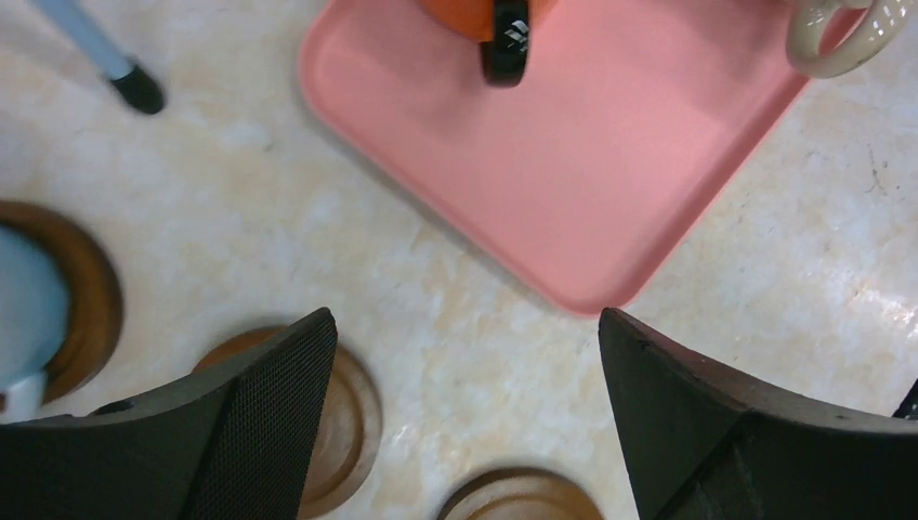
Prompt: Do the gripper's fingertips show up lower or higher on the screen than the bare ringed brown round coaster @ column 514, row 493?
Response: higher

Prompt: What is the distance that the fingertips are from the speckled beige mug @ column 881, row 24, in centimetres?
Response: 20.4

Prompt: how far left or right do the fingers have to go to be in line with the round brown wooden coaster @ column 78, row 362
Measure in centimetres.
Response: left by 20.3

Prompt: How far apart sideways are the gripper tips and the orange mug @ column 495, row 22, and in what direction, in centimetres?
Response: right by 1.1

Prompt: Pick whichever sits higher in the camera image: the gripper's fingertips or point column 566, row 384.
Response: the gripper's fingertips

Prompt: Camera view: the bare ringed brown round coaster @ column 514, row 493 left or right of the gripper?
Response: right

